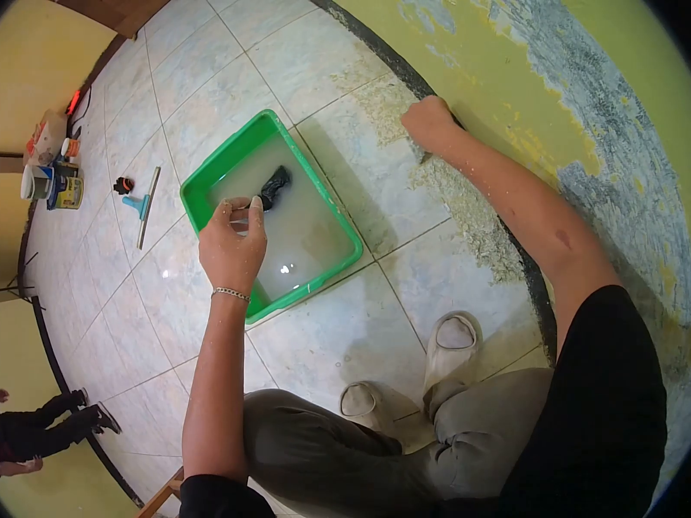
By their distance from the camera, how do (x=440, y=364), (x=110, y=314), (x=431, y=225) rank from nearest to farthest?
1. (x=440, y=364)
2. (x=431, y=225)
3. (x=110, y=314)

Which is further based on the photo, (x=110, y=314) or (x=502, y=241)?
(x=110, y=314)

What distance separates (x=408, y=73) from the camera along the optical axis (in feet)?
1.621

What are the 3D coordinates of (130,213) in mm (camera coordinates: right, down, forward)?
(-757, -167, 706)

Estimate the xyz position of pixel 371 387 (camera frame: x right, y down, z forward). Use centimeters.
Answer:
(6.7, 31.2, 59.1)

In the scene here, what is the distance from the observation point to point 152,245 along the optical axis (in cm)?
71.3

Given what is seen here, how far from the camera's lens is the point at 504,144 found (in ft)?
1.106

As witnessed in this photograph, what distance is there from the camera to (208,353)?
264 mm

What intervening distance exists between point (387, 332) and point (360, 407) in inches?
7.89

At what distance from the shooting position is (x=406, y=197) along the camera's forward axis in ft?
1.873

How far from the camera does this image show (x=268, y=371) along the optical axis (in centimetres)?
65.8

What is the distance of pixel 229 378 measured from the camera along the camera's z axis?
26.0cm

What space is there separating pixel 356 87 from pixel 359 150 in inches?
7.19

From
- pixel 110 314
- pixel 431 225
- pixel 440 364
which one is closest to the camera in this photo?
pixel 440 364

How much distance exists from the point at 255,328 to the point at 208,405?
1.423ft

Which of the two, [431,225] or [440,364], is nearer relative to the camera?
[440,364]

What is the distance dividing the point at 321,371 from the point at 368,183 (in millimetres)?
471

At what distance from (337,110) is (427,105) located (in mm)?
292

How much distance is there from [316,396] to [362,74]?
0.851 metres

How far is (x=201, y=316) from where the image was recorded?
709 mm

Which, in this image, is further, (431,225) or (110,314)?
(110,314)

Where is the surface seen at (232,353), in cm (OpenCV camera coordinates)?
(-12.9, 10.9, 27.3)

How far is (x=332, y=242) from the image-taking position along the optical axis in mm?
775
